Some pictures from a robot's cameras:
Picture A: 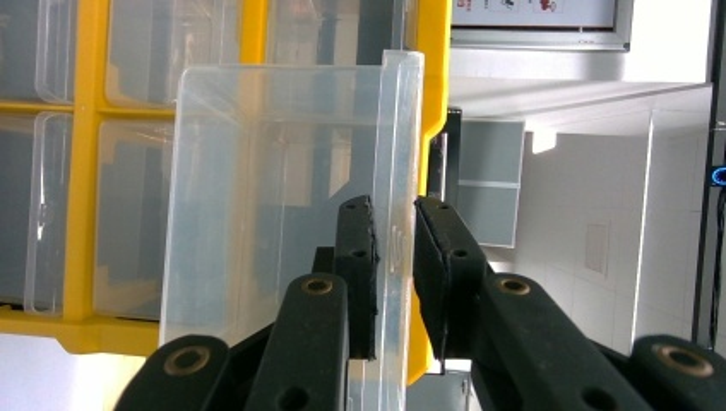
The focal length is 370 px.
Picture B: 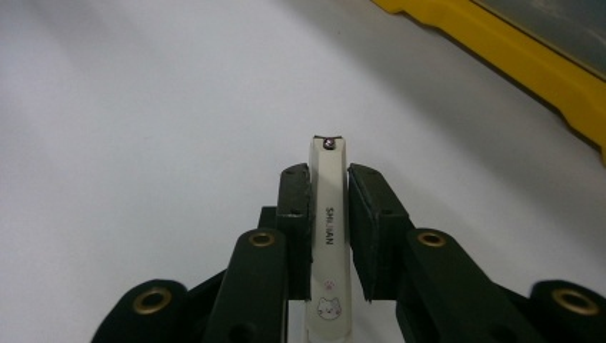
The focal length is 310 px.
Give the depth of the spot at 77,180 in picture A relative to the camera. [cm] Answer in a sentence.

The distance from the camera to the spot at 77,180 in picture A is 20.7 centimeters.

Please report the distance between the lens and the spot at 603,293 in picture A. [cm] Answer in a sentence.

The z-distance from the camera to the spot at 603,293 in picture A is 221.6 centimeters.

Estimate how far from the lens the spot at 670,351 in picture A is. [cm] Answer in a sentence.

The spot at 670,351 in picture A has a depth from the camera of 5.7 centimeters.

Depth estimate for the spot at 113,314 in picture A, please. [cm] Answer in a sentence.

The distance between the lens and the spot at 113,314 in picture A is 21.1 centimeters.

